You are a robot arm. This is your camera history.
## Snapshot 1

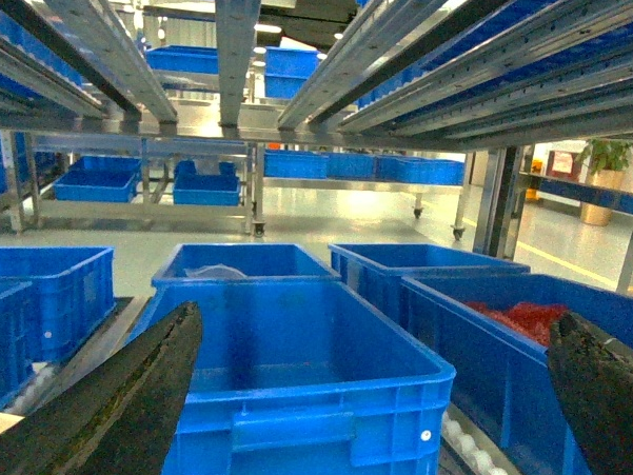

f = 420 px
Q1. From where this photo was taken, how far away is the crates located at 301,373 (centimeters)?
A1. 74.2 cm

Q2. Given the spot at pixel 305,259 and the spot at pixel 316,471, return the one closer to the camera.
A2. the spot at pixel 316,471

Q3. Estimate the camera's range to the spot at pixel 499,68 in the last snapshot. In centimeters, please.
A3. 52.3 cm

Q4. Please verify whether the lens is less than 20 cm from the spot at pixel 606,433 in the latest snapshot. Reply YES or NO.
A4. YES

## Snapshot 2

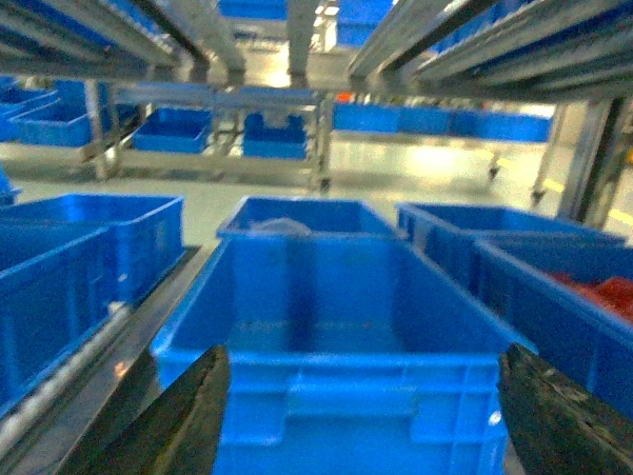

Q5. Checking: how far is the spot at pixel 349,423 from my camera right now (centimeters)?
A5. 34.1 cm

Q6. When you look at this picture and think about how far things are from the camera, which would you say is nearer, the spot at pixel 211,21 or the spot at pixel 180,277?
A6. the spot at pixel 211,21

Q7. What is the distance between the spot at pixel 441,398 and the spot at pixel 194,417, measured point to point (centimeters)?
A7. 31.0 cm

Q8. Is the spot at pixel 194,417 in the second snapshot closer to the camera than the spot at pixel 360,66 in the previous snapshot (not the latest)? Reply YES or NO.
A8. YES

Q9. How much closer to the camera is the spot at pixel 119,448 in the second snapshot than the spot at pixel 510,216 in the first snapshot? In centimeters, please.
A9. 106.0 cm

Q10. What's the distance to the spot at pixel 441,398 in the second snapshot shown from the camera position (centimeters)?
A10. 34.1 cm

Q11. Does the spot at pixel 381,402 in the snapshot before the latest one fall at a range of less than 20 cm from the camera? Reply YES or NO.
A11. NO

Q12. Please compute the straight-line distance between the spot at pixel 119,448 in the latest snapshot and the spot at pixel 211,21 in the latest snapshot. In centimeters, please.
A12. 65.6 cm

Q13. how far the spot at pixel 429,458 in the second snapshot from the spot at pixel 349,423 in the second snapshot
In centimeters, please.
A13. 8.3 cm

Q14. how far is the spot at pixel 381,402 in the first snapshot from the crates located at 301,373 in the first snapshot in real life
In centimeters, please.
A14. 39.8 cm

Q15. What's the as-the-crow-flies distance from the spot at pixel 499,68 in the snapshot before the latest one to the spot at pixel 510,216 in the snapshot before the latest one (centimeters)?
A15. 69.1 cm

